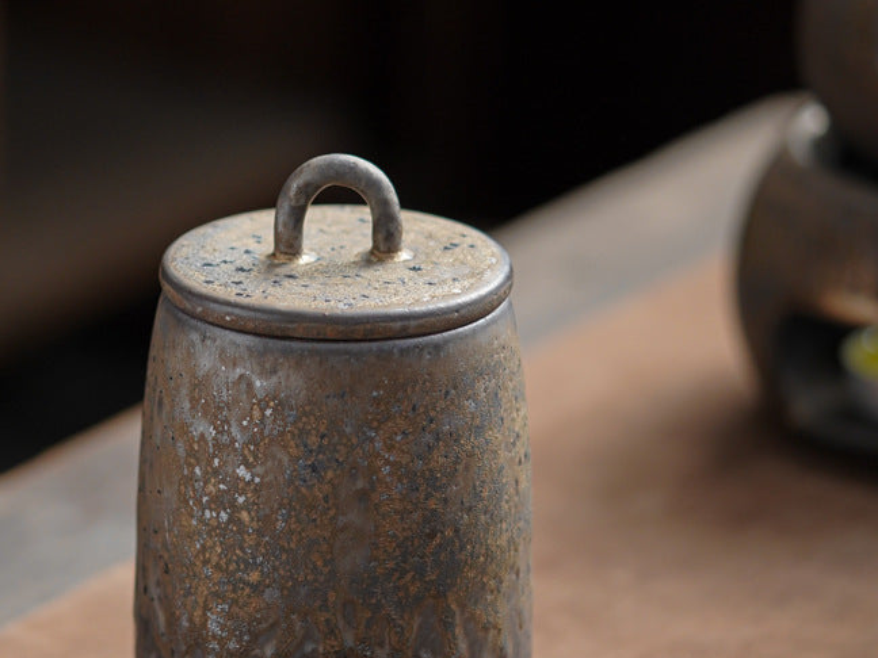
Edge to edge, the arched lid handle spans 2.7 centimetres.
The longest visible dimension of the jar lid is 7.5 centimetres.
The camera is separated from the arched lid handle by 58.5 centimetres.
